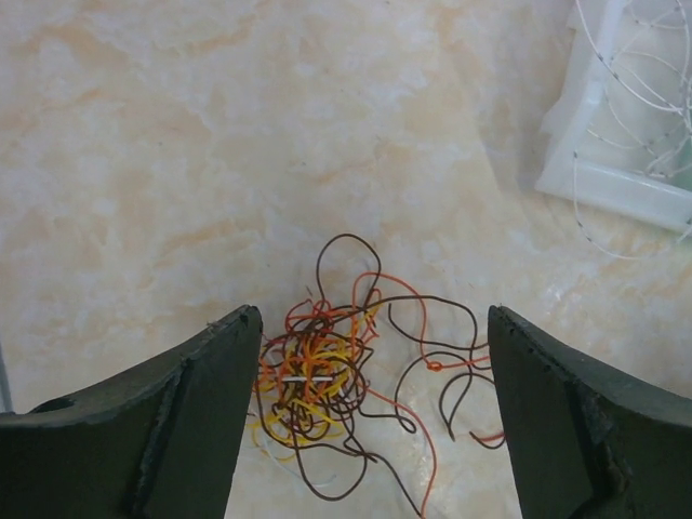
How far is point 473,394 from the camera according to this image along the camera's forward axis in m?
0.316

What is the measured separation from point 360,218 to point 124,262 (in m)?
0.167

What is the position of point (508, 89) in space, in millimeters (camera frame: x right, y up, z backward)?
(123, 129, -345)

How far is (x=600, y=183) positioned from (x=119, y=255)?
0.329 m

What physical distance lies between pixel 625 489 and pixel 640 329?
0.305 meters

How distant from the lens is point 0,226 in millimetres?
337

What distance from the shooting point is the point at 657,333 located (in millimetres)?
319

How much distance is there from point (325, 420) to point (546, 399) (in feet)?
0.718

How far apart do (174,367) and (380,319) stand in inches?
9.29

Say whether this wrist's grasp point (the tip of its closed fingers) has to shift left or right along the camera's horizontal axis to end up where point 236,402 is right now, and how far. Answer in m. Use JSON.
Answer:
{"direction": "left", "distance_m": 0.038}

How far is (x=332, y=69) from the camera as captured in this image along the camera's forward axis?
1.145 ft

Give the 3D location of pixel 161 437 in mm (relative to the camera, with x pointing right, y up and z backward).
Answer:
(-32, -31, -83)

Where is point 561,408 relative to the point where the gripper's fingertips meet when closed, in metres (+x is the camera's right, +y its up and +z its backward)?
(0.033, -0.010, 0.060)

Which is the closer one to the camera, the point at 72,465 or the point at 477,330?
the point at 72,465

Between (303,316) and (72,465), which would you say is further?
(303,316)

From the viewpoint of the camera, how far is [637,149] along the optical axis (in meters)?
0.333

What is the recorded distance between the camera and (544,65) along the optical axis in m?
0.347

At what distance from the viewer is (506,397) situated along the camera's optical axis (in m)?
0.126

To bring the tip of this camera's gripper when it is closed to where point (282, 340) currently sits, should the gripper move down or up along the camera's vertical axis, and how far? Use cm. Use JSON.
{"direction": "down", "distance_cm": 3.3}

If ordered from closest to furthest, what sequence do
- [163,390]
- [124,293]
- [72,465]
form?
[72,465], [163,390], [124,293]

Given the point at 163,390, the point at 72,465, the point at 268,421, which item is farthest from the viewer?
the point at 268,421

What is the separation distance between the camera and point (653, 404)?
7.1cm

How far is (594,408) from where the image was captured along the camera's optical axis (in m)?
0.075

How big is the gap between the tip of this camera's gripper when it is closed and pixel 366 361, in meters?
0.176

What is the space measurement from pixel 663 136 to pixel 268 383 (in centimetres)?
33.5

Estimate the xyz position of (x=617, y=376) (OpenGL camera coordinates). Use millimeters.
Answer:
(53, -23, -88)

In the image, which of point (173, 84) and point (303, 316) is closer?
point (303, 316)
